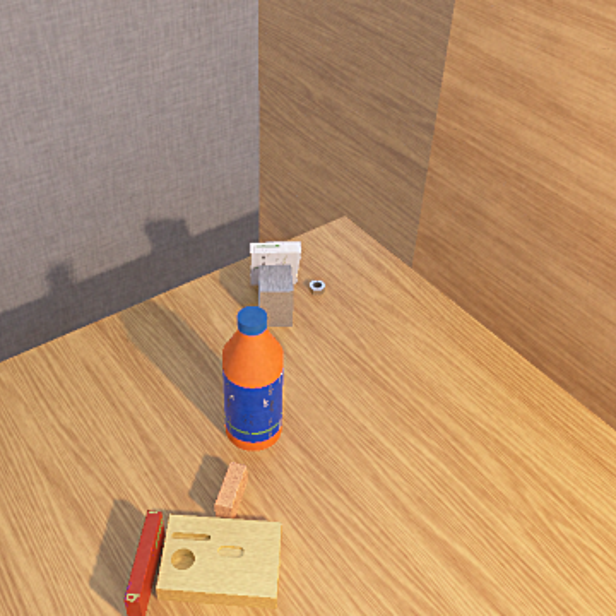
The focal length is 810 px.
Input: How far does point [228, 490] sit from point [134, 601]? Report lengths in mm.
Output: Roughly 148 millimetres.
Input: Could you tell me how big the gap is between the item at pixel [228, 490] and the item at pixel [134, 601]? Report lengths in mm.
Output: Roughly 53 millimetres.
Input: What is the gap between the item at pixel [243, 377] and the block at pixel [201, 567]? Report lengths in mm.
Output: Roughly 101 millimetres.
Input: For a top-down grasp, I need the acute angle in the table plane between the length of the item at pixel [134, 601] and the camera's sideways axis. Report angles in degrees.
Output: Roughly 85°.
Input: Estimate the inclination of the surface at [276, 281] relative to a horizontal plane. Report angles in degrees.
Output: Roughly 0°.
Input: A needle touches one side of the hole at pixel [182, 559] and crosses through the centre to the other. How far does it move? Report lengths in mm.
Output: Roughly 23 millimetres.
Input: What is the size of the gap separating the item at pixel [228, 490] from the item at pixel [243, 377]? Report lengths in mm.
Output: Roughly 42 millimetres.
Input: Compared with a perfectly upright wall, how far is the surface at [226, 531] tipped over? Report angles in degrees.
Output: Roughly 90°.
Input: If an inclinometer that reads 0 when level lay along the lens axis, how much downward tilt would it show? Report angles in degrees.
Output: Roughly 43°.
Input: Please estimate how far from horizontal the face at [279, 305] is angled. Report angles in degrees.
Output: Roughly 90°.
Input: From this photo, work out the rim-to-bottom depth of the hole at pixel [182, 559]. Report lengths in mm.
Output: Roughly 15 millimetres.
